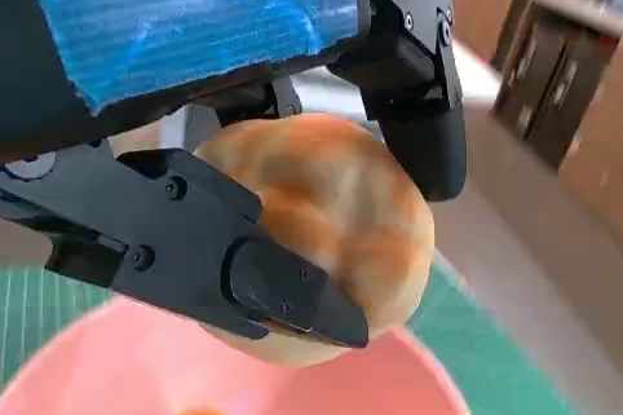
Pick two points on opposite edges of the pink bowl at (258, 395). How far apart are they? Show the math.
Real size ≈ 18.7 cm
Endpoints: (1, 395), (459, 395)
Apparent size = 459 - 1 = 458 px
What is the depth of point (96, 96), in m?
0.053
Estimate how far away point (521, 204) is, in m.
2.206
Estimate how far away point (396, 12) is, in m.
0.118
